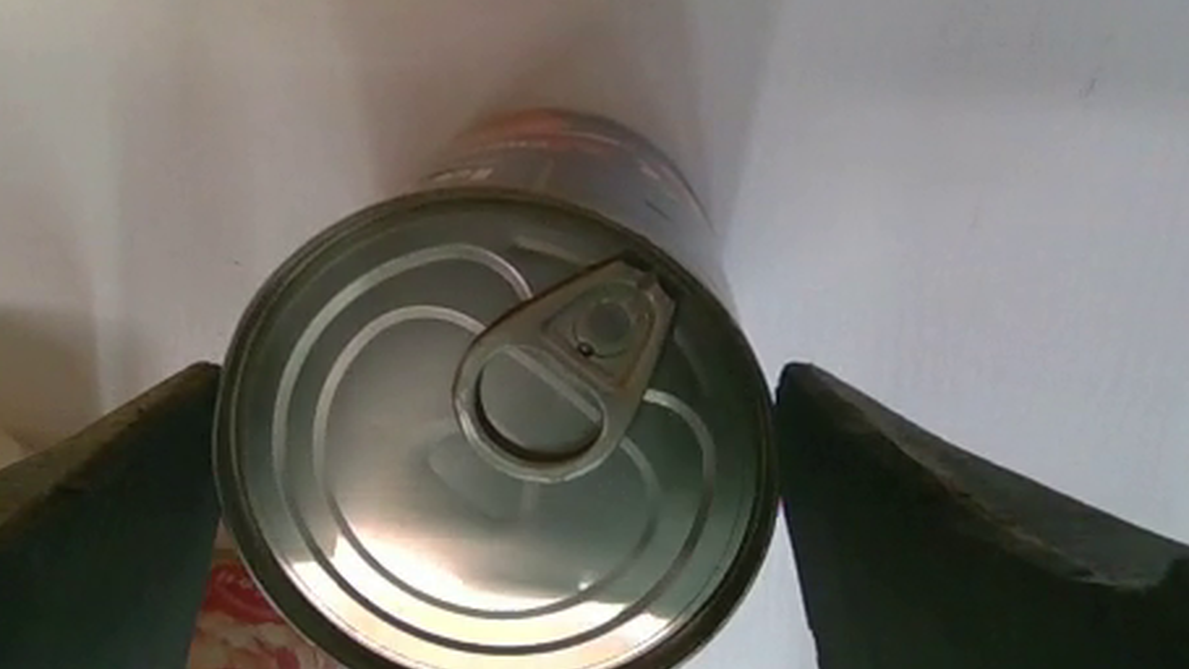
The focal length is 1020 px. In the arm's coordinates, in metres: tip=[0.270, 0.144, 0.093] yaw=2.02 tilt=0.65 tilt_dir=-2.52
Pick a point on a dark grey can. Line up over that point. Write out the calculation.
Dark grey can: pixel (495, 469)
Spot straight below the gripper: (499, 381)
Gap right in the image ≈ 0.002 m
Gap up in the image ≈ -0.005 m
Image right, in the arm's axes = (cos(yaw), sin(yaw)) = (cos(2.02), sin(2.02)) = (-0.434, 0.901)
Image up, in the arm's axes = (-sin(yaw), cos(yaw)) = (-0.901, -0.434)
Move = gap right × image right + gap up × image up = 0.002 × (-0.434, 0.901) + (-0.005) × (-0.901, -0.434) = (0.004, 0.004) m
New position = tip + move = (0.270, 0.144) + (0.004, 0.004) = (0.274, 0.148) m
Length of the move = √(0.004² + 0.004²) = 0.006 m
Lined up to begin with (within 0.02 m)? 0.006 < 0.02, so yes
